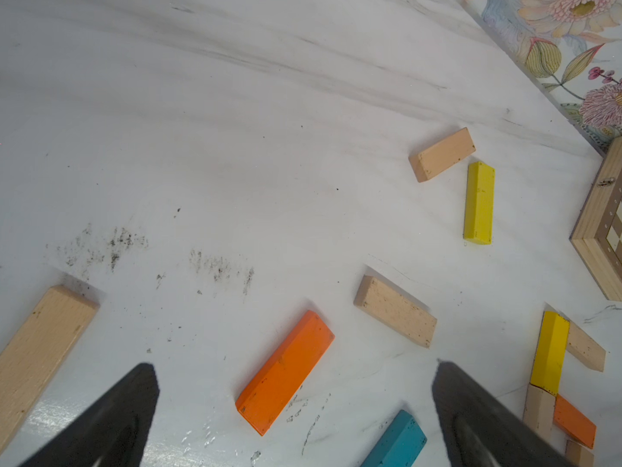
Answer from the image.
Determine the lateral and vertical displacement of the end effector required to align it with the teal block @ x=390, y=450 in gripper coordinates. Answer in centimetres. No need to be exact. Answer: Move 8cm to the right and 20cm down.
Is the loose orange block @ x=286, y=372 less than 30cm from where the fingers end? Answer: Yes.
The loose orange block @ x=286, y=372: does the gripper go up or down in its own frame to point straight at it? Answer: The gripper should go down.
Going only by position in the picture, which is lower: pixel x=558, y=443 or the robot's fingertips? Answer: Pixel x=558, y=443 is lower in the picture.
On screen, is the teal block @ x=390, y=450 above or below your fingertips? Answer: The teal block @ x=390, y=450 appears below the fingertips in the frame.
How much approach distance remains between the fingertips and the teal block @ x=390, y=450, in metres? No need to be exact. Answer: Roughly 0.08m.
